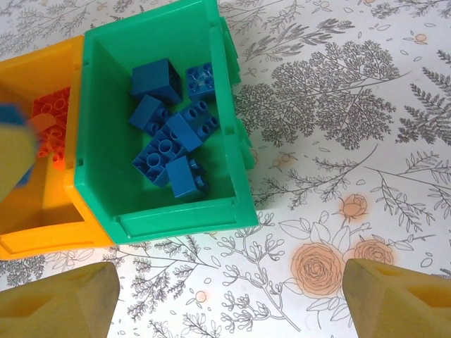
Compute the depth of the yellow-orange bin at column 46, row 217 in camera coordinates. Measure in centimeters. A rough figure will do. That's 28cm.
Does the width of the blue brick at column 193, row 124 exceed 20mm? yep
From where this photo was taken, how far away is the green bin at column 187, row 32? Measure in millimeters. That's 236mm.
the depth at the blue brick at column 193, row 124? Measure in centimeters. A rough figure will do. The blue brick at column 193, row 124 sits about 22cm away.
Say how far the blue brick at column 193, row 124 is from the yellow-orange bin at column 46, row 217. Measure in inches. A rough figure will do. I get 8in.
